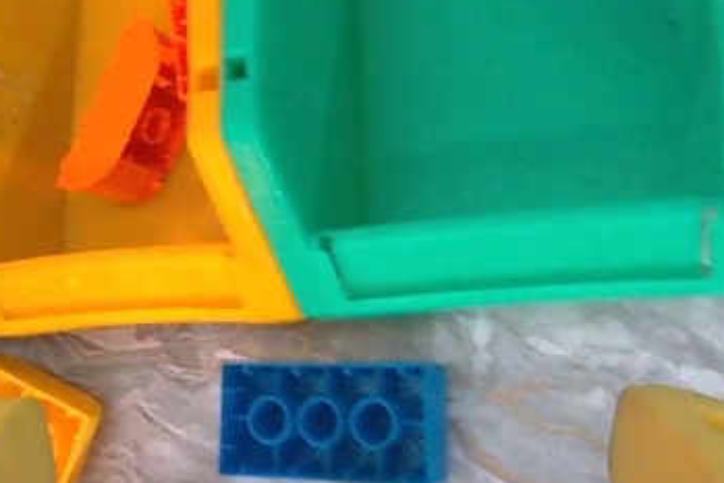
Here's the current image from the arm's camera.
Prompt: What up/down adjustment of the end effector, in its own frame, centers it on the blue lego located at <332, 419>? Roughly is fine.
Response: 4in down

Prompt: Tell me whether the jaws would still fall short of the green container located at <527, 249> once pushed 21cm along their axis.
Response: no

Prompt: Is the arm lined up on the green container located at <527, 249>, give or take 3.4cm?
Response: no

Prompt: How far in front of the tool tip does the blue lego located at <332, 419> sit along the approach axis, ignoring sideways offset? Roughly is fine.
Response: 4in

